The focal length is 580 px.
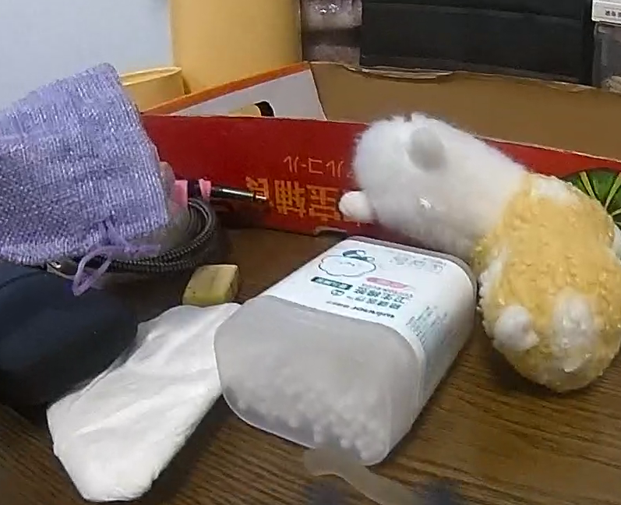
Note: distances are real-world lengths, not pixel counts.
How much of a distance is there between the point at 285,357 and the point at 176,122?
0.218 meters

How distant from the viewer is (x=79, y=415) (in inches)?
7.36

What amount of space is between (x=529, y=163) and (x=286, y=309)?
14.0 cm

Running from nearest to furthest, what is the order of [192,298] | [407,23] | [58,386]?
[58,386], [192,298], [407,23]

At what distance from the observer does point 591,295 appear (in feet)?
0.570

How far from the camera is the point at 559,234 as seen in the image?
195 millimetres

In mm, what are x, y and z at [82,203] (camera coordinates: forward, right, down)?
(192, -80, -19)

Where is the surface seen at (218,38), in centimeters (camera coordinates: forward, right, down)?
(55.5, -9.6, -21.7)

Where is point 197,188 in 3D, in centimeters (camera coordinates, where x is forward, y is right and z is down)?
(33.0, -6.5, -3.7)

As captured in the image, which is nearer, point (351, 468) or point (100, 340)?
point (351, 468)

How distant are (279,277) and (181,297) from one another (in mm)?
51

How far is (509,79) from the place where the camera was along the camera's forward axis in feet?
1.478

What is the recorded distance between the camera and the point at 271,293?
0.196m

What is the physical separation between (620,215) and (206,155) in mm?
235

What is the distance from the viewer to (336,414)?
173mm

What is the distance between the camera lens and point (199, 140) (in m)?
0.348

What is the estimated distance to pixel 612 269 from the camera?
0.590 ft

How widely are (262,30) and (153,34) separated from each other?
0.493m

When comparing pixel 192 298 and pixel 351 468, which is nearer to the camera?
pixel 351 468

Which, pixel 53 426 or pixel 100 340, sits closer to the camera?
pixel 53 426

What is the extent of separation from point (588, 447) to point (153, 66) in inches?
38.86

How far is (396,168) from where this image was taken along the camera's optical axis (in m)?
0.225

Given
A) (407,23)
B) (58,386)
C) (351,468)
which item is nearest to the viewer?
(351,468)
